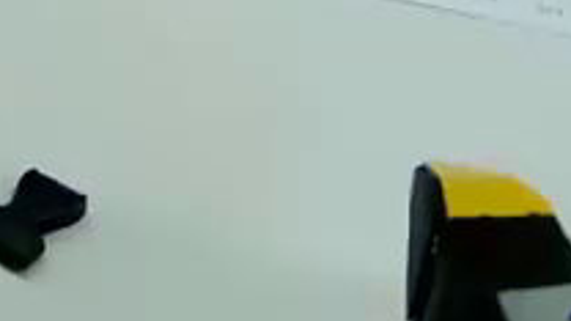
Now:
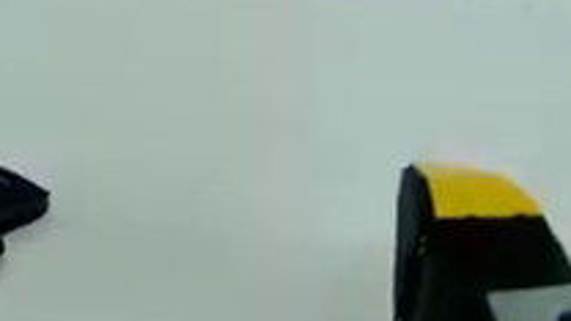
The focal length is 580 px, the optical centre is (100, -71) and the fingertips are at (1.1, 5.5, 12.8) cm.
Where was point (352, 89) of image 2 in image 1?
[371, 108]
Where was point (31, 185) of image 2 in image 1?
[69, 190]
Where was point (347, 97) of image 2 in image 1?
[365, 116]
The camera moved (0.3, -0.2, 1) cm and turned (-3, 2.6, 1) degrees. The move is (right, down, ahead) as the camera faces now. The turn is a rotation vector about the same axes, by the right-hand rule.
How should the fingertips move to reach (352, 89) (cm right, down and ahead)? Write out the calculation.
Match in image 1: (371, 108)
Lens distortion: too large to triangulate
Estimated depth ≈ 18.0 cm
Right of the camera ≈ 8.6 cm
Down from the camera ≈ 5.5 cm
From the fingertips = (right, down, depth) - fingertips = (8.6, 5.5, 18.0) - (1.1, 5.5, 12.8) = (7.5, 0.0, 5.2) cm
Would closing now pinch that exact spot? no
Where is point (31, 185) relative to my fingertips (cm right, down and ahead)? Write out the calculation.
Match in image 1: (69, 190)
Lens distortion: too large to triangulate
Estimated depth ≈ 13.4 cm
Right of the camera ≈ -1.7 cm
Down from the camera ≈ 6.4 cm
From the fingertips = (right, down, depth) - fingertips = (-1.7, 6.4, 13.4) - (1.1, 5.5, 12.8) = (-2.8, 0.9, 0.6) cm
Would closing now pinch that exact spot? maybe
